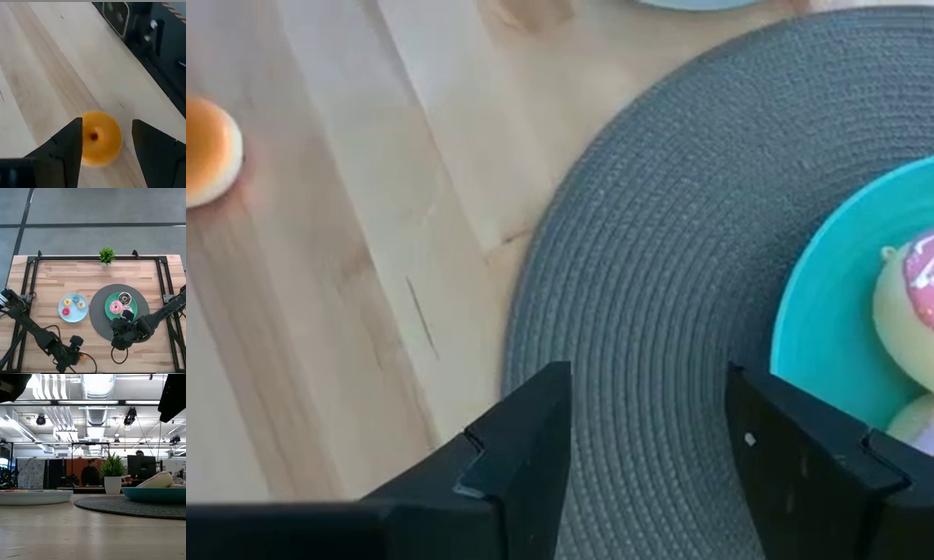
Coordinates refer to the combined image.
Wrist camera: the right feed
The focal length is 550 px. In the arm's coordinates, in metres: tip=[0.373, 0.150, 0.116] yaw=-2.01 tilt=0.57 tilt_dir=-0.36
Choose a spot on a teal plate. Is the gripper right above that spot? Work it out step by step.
Teal plate: at (829, 285)
Spot straight below the gripper: (648, 403)
Offset right in the image ≈ 0.075 m
Offset up in the image ≈ 0.049 m
Image right, in the arm's axes = (cos(yaw), sin(yaw)) = (cos(-2.01), sin(-2.01)) = (-0.425, -0.905)
Image up, in the arm's axes = (-sin(yaw), cos(yaw)) = (0.905, -0.425)
Move = offset right × image right + offset up × image up = 0.075 × (-0.425, -0.905) + 0.049 × (0.905, -0.425) = (0.012, -0.089) m
Target = tip + move = (0.373, 0.150) + (0.012, -0.089) = (0.385, 0.061) m
Distance to move = √(0.012² + (-0.089)²) = 0.090 m
Lined up (within 0.02 m)? 0.090 ≥ 0.02, so no
